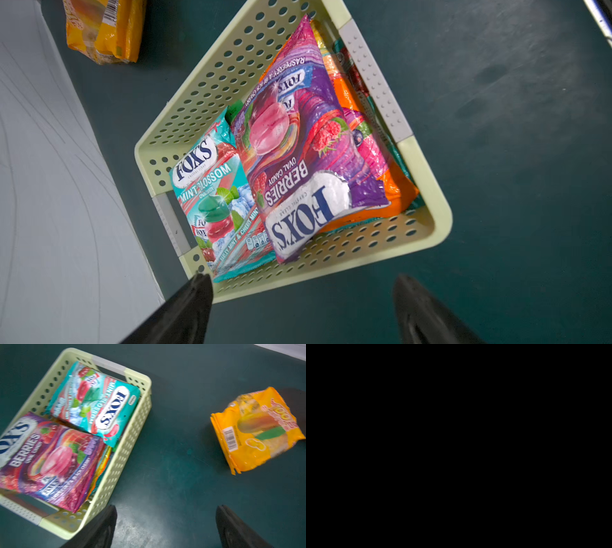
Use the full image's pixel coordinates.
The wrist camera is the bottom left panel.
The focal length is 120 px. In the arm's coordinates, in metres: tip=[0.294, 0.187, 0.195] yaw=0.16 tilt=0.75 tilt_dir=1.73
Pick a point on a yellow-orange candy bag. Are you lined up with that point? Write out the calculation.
Yellow-orange candy bag: pixel (255, 430)
Going straight down, the gripper lands at: (163, 492)
Gap right in the image ≈ 0.201 m
Gap up in the image ≈ 0.126 m
Image right, in the arm's axes = (cos(yaw), sin(yaw)) = (cos(0.16), sin(0.16)) = (0.987, 0.159)
Image up, in the arm's axes = (-sin(yaw), cos(yaw)) = (-0.159, 0.987)
Move = gap right × image right + gap up × image up = 0.201 × (0.987, 0.159) + 0.126 × (-0.159, 0.987) = (0.178, 0.156) m
New position = tip + move = (0.294, 0.187) + (0.178, 0.156) = (0.472, 0.343) m
Distance to move = √(0.178² + 0.156²) = 0.237 m
Lined up (within 0.02 m)? 0.237 ≥ 0.02, so no
